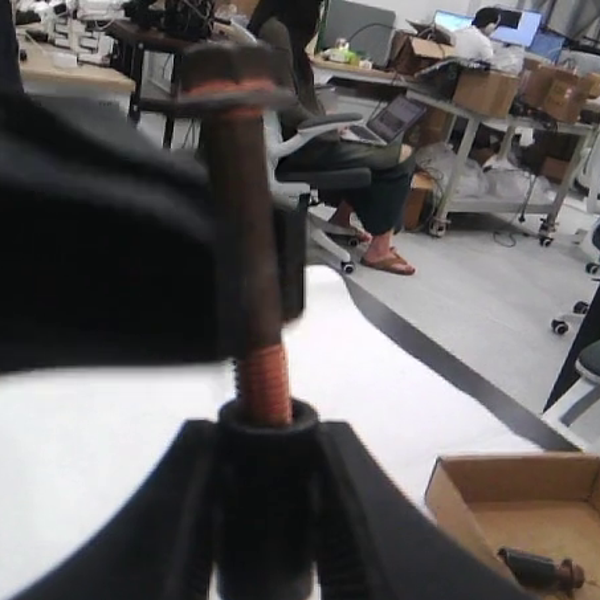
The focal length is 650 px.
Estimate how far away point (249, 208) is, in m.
0.100
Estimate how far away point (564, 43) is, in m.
4.283
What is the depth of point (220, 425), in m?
0.108
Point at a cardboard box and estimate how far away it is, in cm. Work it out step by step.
Location: (484, 92)
Edge pixels: (459, 84), (513, 98)
Size in pixels = √((513 - 459)² + (98 - 84)²) = 56 px
True size ≈ 29.3 cm
Distance from the camera = focal length · true size / size in pixels = 650 · 29.3 / 56 = 340.1 cm
